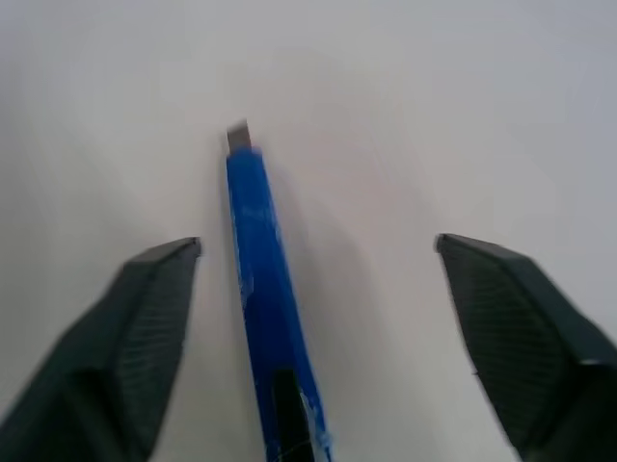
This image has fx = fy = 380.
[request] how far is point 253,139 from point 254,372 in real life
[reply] 0.082 metres
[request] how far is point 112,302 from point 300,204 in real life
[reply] 0.079 metres
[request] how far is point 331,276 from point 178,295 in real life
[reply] 0.053 metres
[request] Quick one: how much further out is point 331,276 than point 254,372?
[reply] 0.020 metres
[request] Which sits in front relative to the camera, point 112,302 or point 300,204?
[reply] Point 112,302
